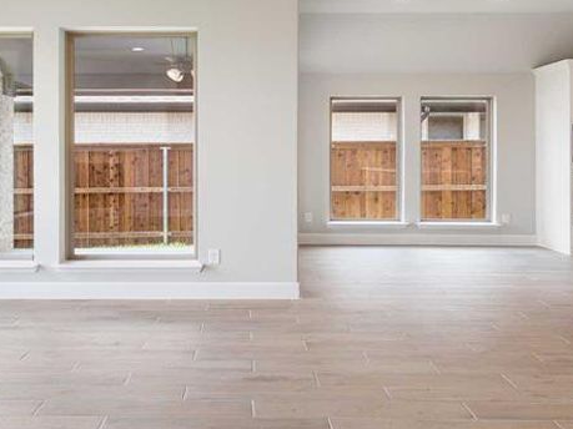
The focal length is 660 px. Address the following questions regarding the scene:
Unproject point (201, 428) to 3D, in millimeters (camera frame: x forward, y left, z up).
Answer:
(2762, 357, -877)

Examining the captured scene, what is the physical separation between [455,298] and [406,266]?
158 centimetres

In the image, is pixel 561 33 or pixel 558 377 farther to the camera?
pixel 561 33

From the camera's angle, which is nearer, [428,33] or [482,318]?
[482,318]

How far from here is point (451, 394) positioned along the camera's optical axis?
3.23m

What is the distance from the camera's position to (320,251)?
8101 millimetres

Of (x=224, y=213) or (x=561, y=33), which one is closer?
(x=224, y=213)

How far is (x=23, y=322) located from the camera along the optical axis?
14.4ft

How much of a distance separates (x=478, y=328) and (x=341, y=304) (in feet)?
3.44

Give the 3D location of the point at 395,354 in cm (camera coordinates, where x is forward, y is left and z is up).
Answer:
(385, -60, -79)

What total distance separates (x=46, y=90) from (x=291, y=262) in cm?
236

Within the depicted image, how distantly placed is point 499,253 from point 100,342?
5.43m

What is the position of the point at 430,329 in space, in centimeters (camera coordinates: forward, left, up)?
(443, -92, -74)

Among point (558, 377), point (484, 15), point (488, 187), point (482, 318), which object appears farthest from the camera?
point (488, 187)

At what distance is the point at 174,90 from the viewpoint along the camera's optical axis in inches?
211

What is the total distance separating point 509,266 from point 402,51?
291 centimetres

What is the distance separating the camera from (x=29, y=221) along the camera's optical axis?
16.9 ft

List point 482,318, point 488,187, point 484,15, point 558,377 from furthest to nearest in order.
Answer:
point 488,187, point 484,15, point 482,318, point 558,377

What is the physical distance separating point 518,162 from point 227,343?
595 centimetres

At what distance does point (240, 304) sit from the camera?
4989mm

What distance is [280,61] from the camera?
4994mm

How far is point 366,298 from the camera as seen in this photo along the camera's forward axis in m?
5.37

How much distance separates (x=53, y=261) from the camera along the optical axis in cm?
509
